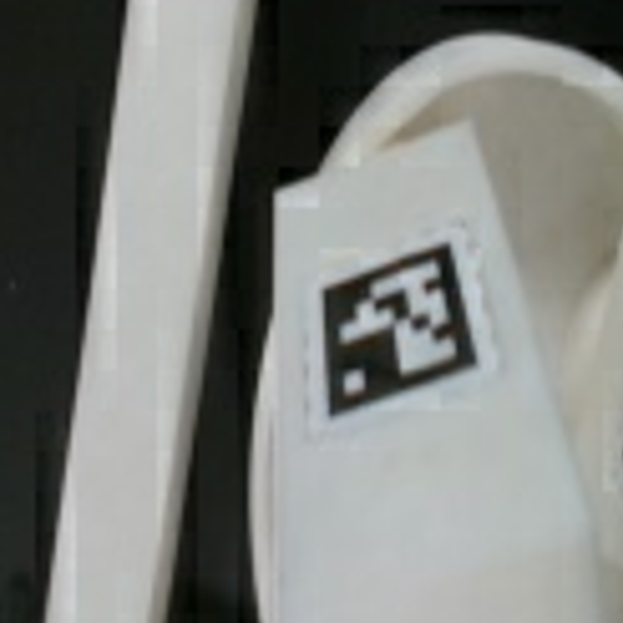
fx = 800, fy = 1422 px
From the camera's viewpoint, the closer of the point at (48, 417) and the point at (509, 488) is the point at (509, 488).
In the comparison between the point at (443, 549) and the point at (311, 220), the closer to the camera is the point at (443, 549).
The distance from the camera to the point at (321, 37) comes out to 178 mm.
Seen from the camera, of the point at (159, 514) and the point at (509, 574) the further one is the point at (159, 514).
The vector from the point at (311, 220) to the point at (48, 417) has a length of 89 mm.
